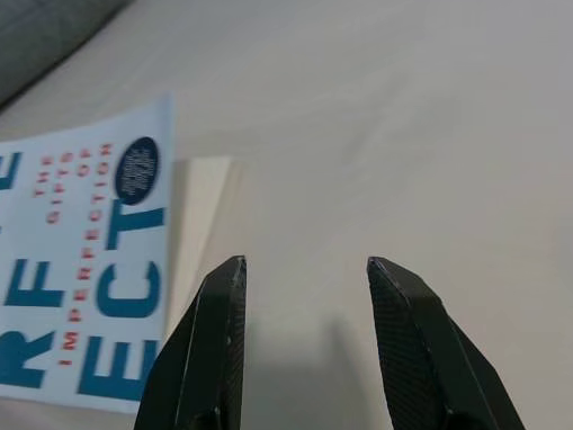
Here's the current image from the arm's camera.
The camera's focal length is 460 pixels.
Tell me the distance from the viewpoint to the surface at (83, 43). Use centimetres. 55.6 cm
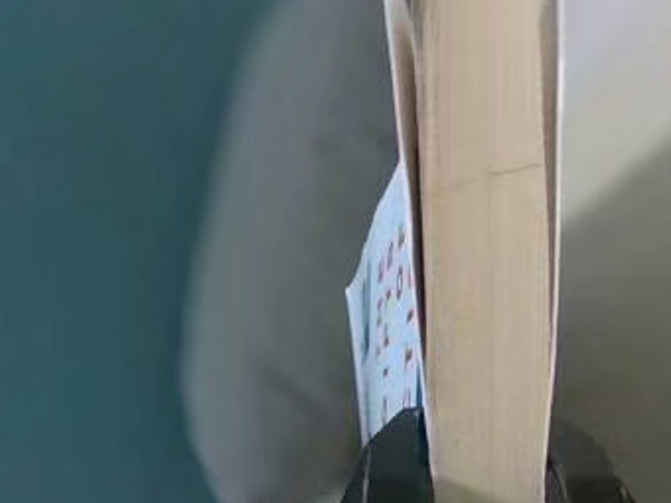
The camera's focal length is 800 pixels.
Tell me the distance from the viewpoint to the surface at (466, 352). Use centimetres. 7.9 cm
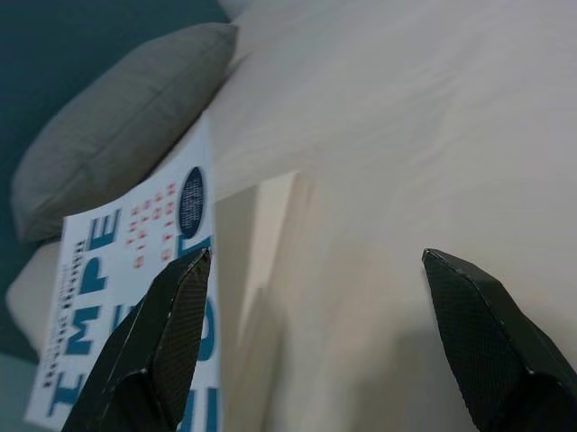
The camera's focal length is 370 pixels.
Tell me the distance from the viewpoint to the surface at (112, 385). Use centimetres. 6.3 cm
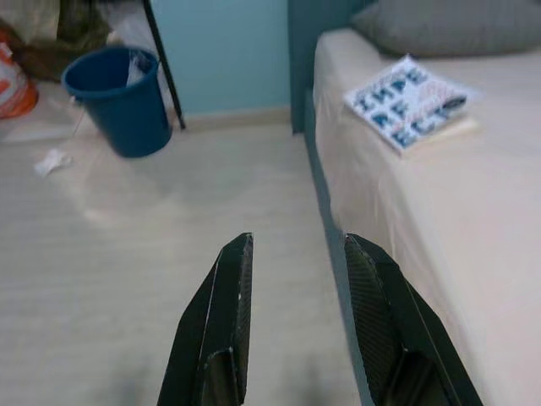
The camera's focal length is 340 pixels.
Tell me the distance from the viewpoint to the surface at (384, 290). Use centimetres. 7.9 cm
